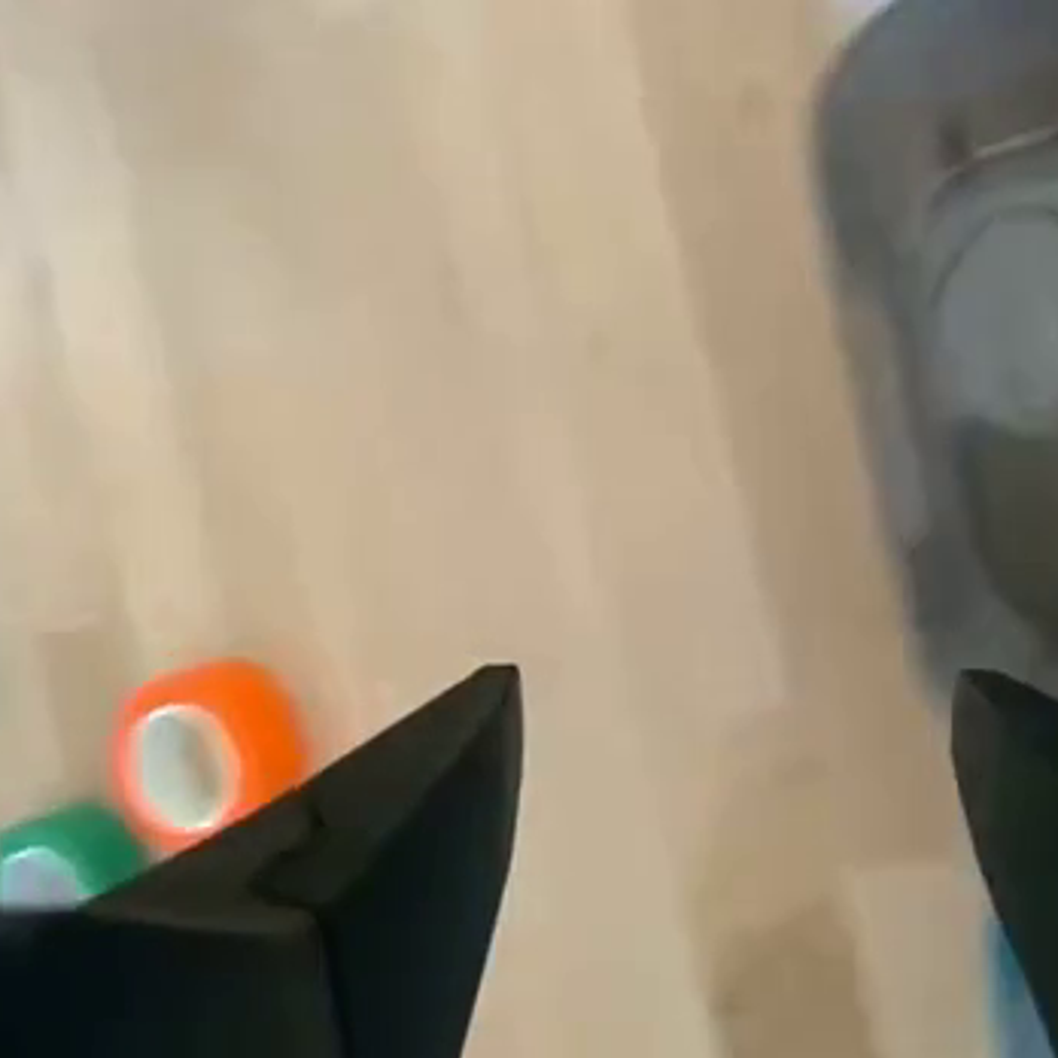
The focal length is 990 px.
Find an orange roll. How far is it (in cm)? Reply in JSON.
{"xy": [211, 758], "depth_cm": 32.7}
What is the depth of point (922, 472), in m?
0.260
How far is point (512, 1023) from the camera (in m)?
0.317
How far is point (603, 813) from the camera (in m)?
0.300
